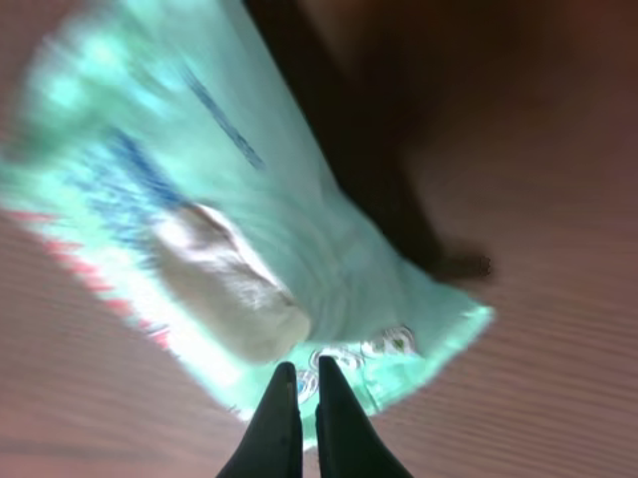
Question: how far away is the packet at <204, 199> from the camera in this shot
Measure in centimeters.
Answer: Depth: 11.3 cm.

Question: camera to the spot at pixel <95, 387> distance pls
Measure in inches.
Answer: Maybe 6.3 in.

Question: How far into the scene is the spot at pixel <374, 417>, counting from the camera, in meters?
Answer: 0.157 m from the camera.

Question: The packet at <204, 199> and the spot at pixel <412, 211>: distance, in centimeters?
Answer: About 5.6 cm, straight-line.

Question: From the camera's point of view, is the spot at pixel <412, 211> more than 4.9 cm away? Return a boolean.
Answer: true

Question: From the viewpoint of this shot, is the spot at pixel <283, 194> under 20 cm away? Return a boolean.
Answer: true

